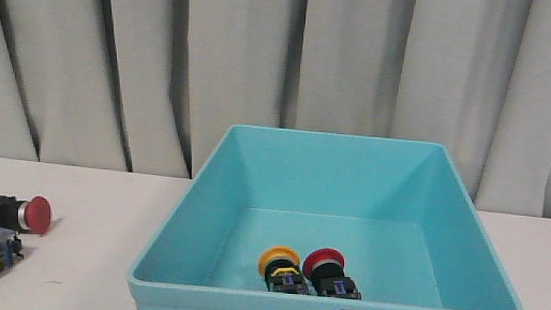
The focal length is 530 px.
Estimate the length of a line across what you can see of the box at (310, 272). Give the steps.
Real size ≈ 24.1 cm
Edge pixels: (140, 257), (512, 290)
Size in pixels = √((512 - 140)² + (290 - 257)²) = 373 px
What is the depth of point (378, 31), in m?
0.586
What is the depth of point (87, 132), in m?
0.657
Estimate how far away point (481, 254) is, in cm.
39.8
